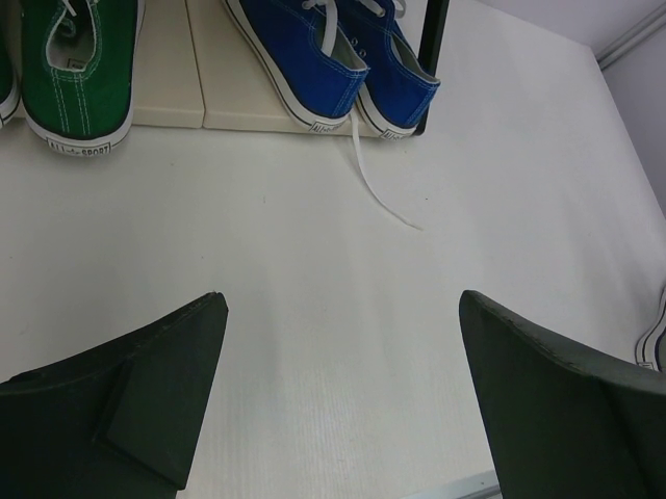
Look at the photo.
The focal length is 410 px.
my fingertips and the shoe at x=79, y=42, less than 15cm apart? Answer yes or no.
No
